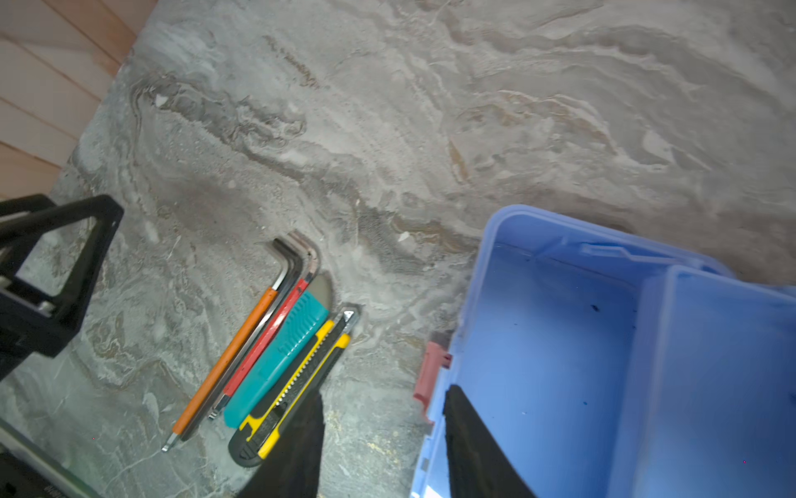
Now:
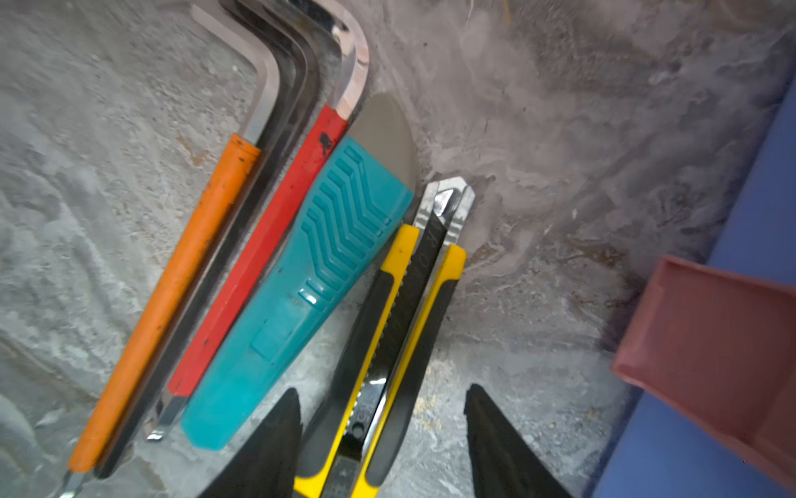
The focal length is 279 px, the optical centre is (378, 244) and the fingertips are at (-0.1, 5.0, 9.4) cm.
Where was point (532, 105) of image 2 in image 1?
[378, 277]
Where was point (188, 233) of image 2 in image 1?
[245, 323]
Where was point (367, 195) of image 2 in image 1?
[310, 310]
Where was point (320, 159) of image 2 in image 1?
[297, 296]
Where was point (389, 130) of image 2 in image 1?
[320, 286]
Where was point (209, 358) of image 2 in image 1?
[242, 377]
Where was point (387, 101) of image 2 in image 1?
[324, 275]
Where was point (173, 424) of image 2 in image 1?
[220, 412]
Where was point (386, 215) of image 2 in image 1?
[316, 318]
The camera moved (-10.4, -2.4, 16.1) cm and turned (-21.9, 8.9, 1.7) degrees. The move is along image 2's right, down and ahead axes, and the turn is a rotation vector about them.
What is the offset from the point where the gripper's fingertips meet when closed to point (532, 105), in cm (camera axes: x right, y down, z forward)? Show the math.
In image 1: (378, 277)
Lens distortion: small
Without the rotation = (378, 277) rotated by (21.9, -8.9, -1.7) degrees = (333, 169)
Shift in x = 333 − 532 = -199 px
Pixels from centre = 333 − 378 = -45 px
Depth = (focal length × move right − pixels from centre × move ahead) / shift = (279 × (-10.4) − (-45) × 16.1) / (-199) = (-2901.6 − (-724.5)) / (-199) = -2177.1 / (-199) = 10.9 cm
Right of the camera ≈ 6.0 cm
Down from the camera ≈ -5.2 cm
Offset = (right, down, depth) − fingertips = (6.0, -5.2, 10.9) − (-0.1, 5.0, 9.4) = (6.1, -10.2, 1.5) cm
If I closed now, would that point be between the fingertips? no
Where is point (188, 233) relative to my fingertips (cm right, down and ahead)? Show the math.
In image 1: (245, 323)
Lens distortion: small, but non-square pixels can throw off triangulation
Depth by eye ≈ 11.0 cm
Right of the camera = (x − centre x) × depth / focal length = (188 − 378) × 11.0 / 279 = -7.5 cm
Down from the camera = (y − centre y) × depth / focal length = (233 − 244) × 11.0 / 279 = -0.4 cm
Offset = (right, down, depth) − fingertips = (-7.5, -0.4, 11.0) − (-0.1, 5.0, 9.4) = (-7.4, -5.4, 1.6) cm
If I closed now, would that point be between the fingertips? no
